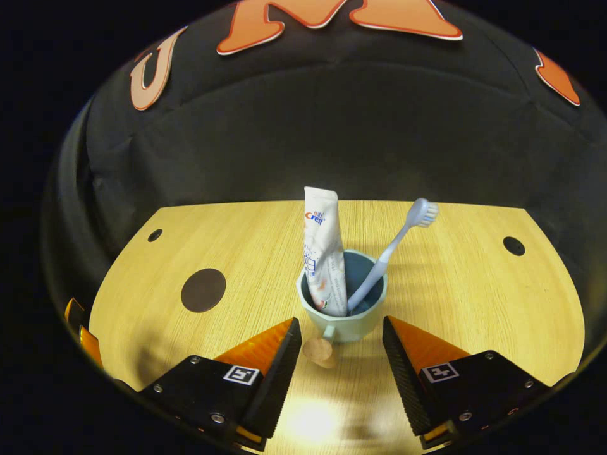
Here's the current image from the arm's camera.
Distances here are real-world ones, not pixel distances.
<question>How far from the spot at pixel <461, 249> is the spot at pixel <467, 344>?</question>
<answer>18.4 cm.</answer>
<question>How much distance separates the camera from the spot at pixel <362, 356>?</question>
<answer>17.9 cm.</answer>
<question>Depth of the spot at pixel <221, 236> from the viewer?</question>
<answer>40.8 cm.</answer>
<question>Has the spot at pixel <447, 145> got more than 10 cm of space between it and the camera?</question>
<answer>Yes.</answer>
